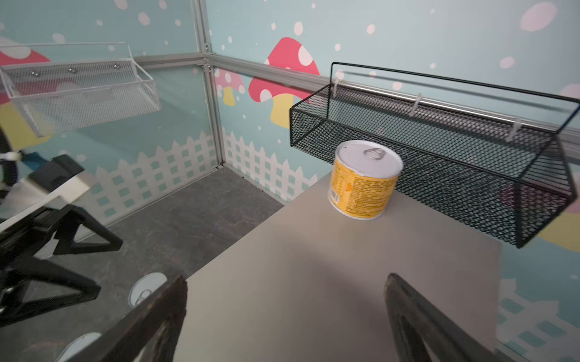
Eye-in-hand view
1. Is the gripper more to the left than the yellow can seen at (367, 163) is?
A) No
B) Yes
B
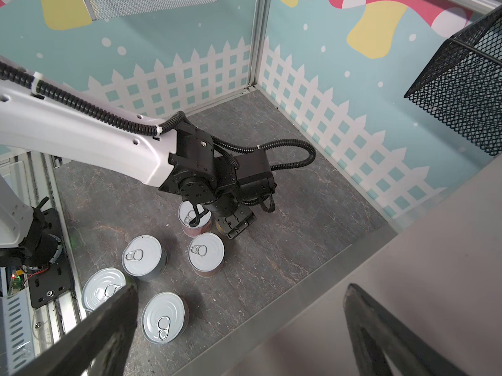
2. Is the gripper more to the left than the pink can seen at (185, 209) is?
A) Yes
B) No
B
